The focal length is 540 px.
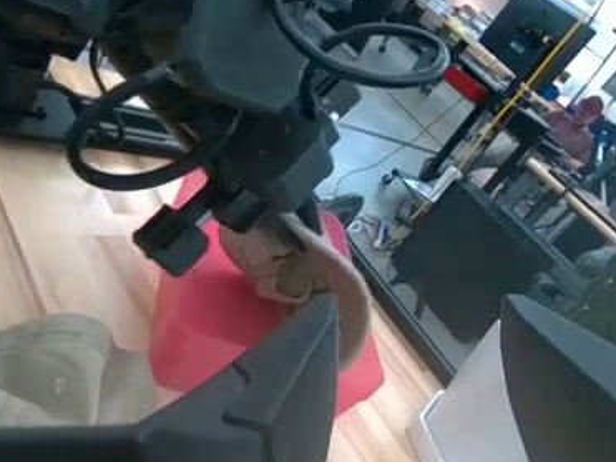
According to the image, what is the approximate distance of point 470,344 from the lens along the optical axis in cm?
265.1

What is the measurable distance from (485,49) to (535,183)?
874 mm

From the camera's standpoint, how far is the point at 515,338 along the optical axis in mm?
95

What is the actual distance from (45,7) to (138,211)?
196mm

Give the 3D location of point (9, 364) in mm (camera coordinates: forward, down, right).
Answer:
(330, 76, -169)

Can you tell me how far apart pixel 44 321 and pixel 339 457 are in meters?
0.255

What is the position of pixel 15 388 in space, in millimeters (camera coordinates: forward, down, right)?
(318, 87, -159)

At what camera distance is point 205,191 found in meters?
0.353

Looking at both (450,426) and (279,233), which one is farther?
(450,426)

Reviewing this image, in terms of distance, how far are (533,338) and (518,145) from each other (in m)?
3.216

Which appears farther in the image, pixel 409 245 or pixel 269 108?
pixel 409 245

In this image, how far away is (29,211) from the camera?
487 millimetres

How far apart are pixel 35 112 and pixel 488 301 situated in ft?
7.775

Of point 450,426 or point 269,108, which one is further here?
point 450,426

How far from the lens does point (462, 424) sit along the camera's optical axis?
1.547 ft

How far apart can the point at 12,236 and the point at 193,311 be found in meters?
0.169

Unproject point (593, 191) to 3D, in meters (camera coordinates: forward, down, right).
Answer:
(3.011, -0.232, 1.697)

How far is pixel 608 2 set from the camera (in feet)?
13.271

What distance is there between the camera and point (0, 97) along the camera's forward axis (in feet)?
1.726

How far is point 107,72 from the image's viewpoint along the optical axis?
75.1cm

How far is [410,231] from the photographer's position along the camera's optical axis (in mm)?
2757

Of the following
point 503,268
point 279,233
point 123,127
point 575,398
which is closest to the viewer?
point 575,398

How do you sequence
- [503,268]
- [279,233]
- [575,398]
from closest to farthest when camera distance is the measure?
1. [575,398]
2. [279,233]
3. [503,268]
